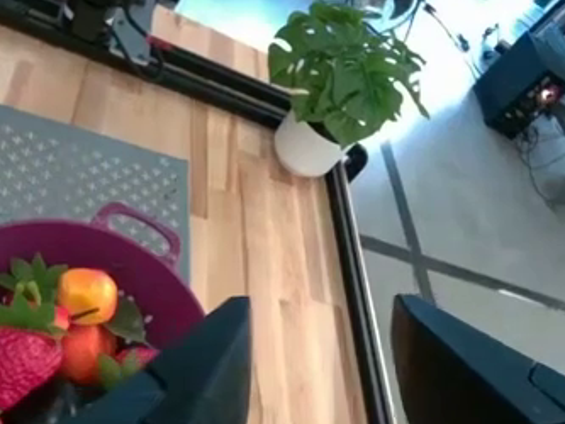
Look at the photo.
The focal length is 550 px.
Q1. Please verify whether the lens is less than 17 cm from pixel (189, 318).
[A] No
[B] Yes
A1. [A]

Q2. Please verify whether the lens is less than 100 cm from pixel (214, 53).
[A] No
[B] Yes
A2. [B]

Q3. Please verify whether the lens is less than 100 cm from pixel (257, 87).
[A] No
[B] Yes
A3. [B]

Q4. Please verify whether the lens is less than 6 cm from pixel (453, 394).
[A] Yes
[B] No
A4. [B]

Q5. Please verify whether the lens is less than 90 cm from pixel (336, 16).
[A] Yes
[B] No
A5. [A]

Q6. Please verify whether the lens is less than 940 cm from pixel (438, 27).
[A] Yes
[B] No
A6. [A]

